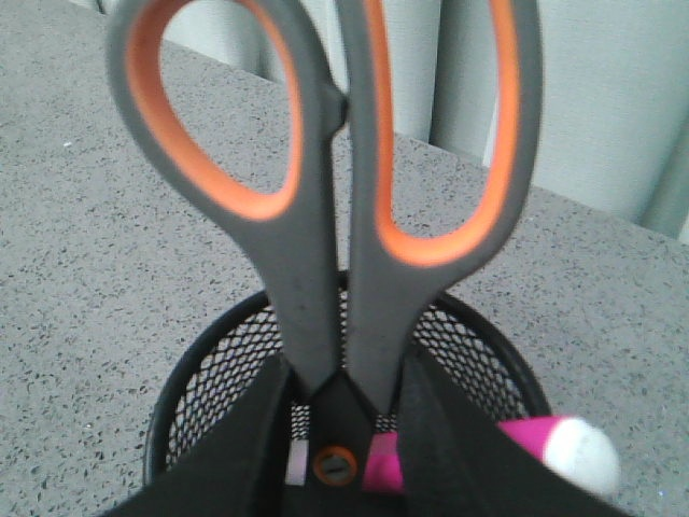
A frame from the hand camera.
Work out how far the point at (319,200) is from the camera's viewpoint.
8.4 cm.
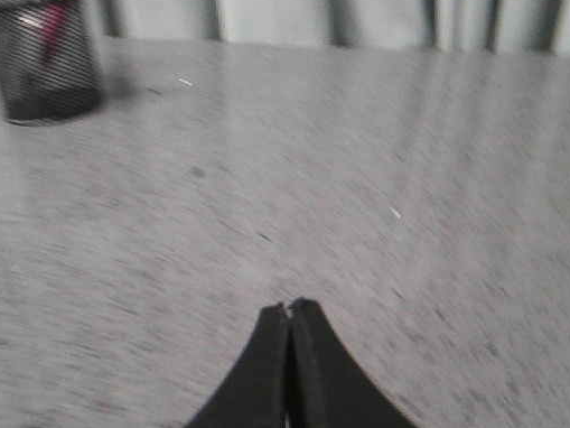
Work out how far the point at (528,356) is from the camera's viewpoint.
21.3 cm.
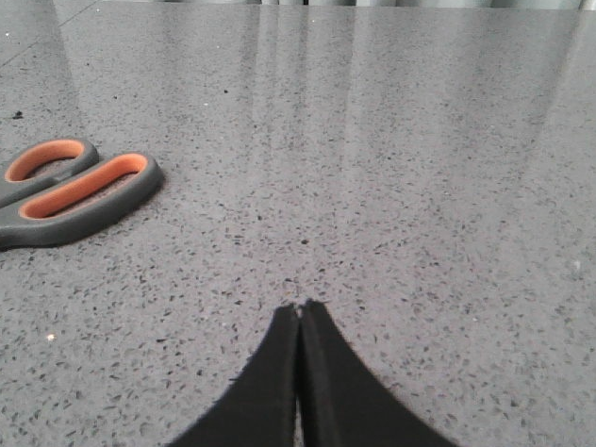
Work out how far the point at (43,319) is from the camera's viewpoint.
17.0 cm.
